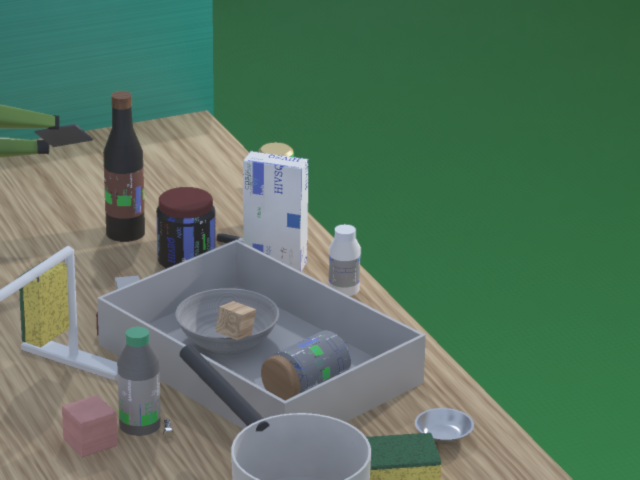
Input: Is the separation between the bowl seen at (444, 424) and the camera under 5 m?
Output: yes
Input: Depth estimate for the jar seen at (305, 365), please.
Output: 2.92 m
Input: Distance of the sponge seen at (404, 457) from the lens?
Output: 2.78 m
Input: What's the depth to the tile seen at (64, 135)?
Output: 3.29 m
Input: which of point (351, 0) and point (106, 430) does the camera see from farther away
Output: point (351, 0)
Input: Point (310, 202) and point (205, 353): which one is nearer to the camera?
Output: point (205, 353)
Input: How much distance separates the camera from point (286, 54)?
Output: 6.39 m
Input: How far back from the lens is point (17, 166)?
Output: 3.60 m
